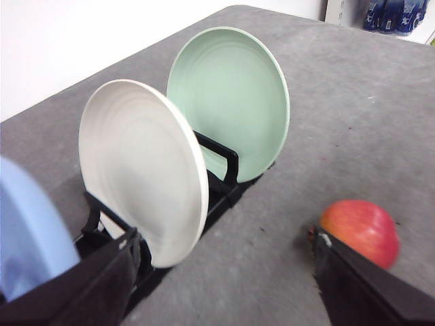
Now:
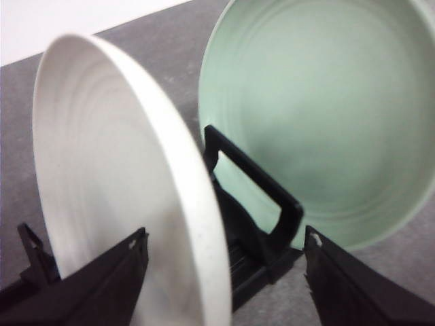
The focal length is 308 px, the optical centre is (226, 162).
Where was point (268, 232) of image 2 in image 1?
[223, 178]
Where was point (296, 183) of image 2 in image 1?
[234, 148]
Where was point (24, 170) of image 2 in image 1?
[53, 180]
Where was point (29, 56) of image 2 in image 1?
[24, 106]
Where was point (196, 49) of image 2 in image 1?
[153, 83]
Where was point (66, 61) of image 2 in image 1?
[103, 95]
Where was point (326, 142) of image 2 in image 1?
[245, 121]
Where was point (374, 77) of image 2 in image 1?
[259, 82]
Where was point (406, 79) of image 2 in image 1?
[270, 81]
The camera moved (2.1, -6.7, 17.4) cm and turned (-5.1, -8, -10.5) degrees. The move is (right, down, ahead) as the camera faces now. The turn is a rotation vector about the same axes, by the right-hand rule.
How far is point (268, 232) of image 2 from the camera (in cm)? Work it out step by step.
Match in image 1: (223, 178)
Lens distortion: small
Corrected for the turn = (223, 178) rotated by (5.1, 8, 10.5) degrees = (266, 154)
Shift in y = 154 - 232 = -78 px
Pixels from centre = 154 - 162 = -8 px
Depth = (focal length · move down - pixels from centre · move ahead) / shift = (308 · (-6.7) - (-8) · 17.4) / (-78) = (-2063.6 - (-139.2)) / (-78) = -1924.4 / (-78) = 24.7 cm
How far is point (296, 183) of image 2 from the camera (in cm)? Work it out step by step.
Match in image 1: (234, 148)
Lens distortion: small
Corrected for the turn = (234, 148) rotated by (5.1, 8, 10.5) degrees = (283, 126)
Shift in y = 126 - 183 = -57 px
Pixels from centre = 126 - 162 = -36 px
Depth = (focal length · move down - pixels from centre · move ahead) / shift = (308 · (-6.7) - (-36) · 17.4) / (-57) = (-2063.6 - (-626.4)) / (-57) = -1437.2 / (-57) = 25.2 cm
